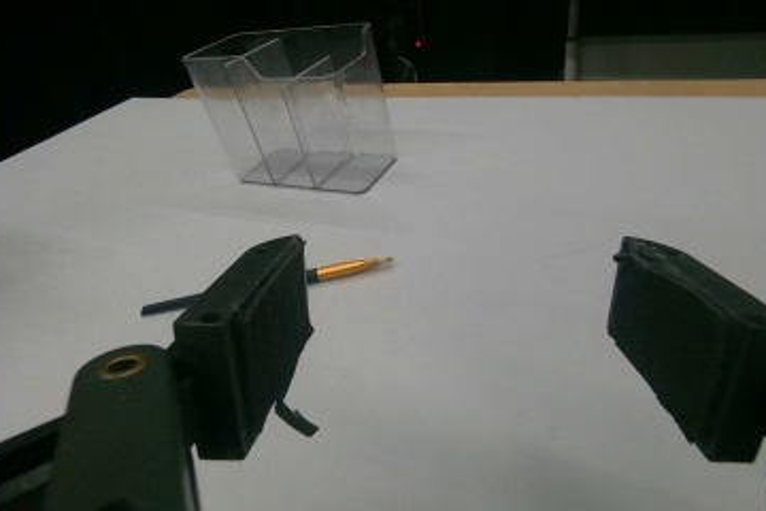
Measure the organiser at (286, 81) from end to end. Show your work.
True size ≈ 11.8 cm
Edge pixels: (274, 30), (305, 185)
Size in pixels = √((305 − 274)² + (185 − 30)²) = 158 px
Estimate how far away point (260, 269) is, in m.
0.086
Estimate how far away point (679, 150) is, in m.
0.314
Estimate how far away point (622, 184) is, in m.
0.293
